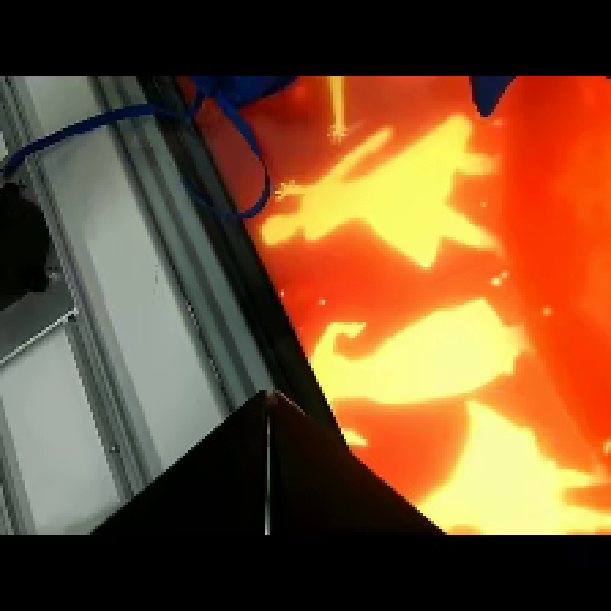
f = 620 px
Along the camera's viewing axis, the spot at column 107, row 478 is 0.50 m out.
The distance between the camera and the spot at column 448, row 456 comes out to 0.38 m.
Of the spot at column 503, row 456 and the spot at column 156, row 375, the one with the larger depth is the spot at column 156, row 375.
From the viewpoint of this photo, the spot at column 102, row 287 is 0.57 m away.
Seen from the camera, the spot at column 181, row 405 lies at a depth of 0.48 m.
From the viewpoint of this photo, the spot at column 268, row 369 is 0.46 m away.
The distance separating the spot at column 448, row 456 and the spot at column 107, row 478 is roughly 0.27 m.
